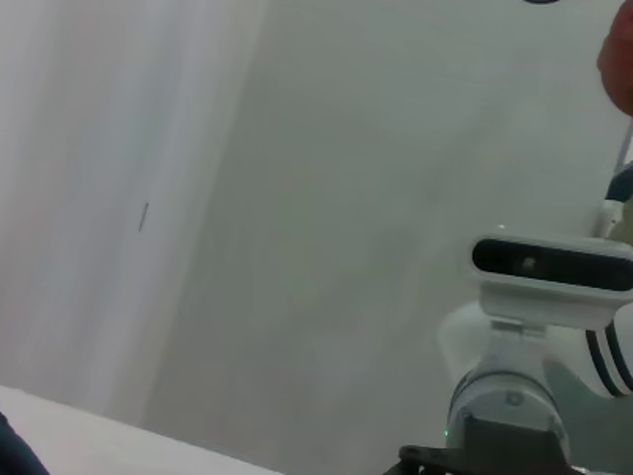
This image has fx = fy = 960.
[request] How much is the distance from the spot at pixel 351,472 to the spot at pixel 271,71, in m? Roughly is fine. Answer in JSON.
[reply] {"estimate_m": 0.7}
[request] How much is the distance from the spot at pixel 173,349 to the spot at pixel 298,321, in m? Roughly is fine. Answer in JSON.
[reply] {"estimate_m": 0.2}
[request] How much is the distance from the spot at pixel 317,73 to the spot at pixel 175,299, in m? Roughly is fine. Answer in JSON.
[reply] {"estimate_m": 0.4}
